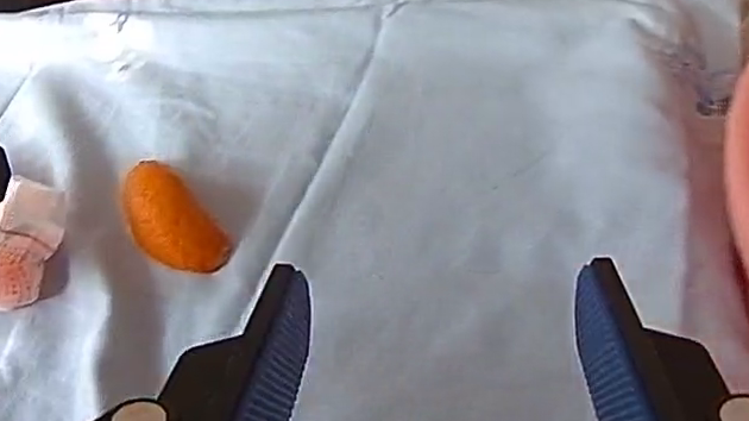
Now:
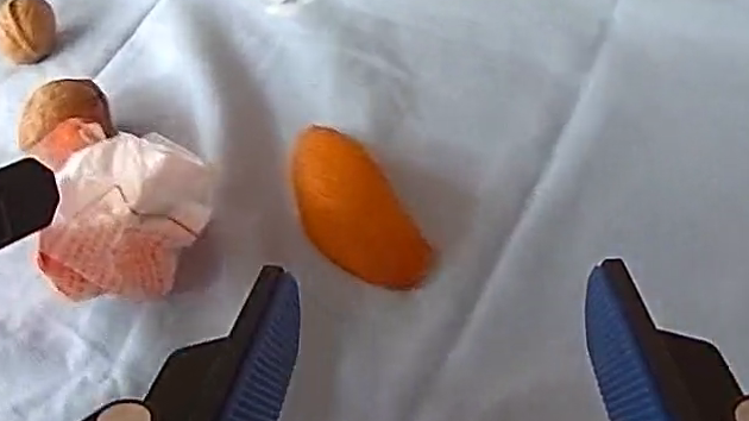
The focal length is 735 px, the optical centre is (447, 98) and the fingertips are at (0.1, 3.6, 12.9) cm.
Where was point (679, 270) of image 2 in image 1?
[421, 235]
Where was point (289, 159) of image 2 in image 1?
[122, 188]
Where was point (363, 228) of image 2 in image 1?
[175, 231]
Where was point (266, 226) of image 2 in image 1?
[107, 239]
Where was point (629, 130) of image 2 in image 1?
[386, 131]
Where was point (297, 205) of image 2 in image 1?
[128, 220]
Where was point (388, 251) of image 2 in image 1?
[194, 245]
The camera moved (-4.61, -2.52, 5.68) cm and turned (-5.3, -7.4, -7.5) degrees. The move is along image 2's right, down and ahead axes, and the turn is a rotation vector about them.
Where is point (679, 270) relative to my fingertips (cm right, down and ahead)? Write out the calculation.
Same point in image 1: (421, 235)
Lens distortion: too large to triangulate
Depth ≈ 19.6 cm
Right of the camera ≈ 6.5 cm
Down from the camera ≈ 4.9 cm
From the fingertips = (right, down, depth) − fingertips = (6.5, 4.9, 19.6) − (0.1, 3.6, 12.9) = (6.4, 1.3, 6.7) cm
If I closed now, would that point be between the fingertips? no
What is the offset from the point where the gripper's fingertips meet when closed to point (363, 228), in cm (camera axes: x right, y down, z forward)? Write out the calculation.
Same point in image 1: (175, 231)
Lens distortion: large, but it mostly cancels out here
Corrected for the turn = (175, 231) rotated by (5.3, 7.4, 7.5) degrees = (271, 129)
Shift in y = 129 − 228 = -99 px
Pixels from centre = 129 − 98 = 31 px
Depth = (focal length × move down − pixels from centre × move ahead) ÷ shift = (735 × (-2.52) − 31 × 5.68) ÷ (-99) = (-1852.2 − 176.08) ÷ (-99) = -2028.28 ÷ (-99) = 20.5 cm
Right of the camera = (x − centre x) × depth ÷ focal length = (363 − 447) × 20.5 ÷ 735 = -2.3 cm
Down from the camera = (y − centre y) × depth ÷ focal length = (228 − 98) × 20.5 ÷ 735 = 3.6 cm
From the fingertips = (right, down, depth) − fingertips = (-2.3, 3.6, 20.5) − (0.1, 3.6, 12.9) = (-2.4, 0.0, 7.6) cm
If I closed now, would that point be between the fingertips? no
